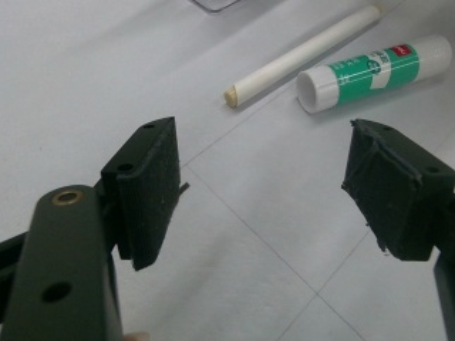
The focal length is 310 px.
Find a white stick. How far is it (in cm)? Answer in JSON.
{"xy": [283, 66], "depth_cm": 19.7}
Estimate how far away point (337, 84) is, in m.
0.173
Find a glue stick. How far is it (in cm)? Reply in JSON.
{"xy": [341, 81], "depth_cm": 17.3}
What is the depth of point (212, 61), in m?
0.210
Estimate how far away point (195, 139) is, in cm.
17.7
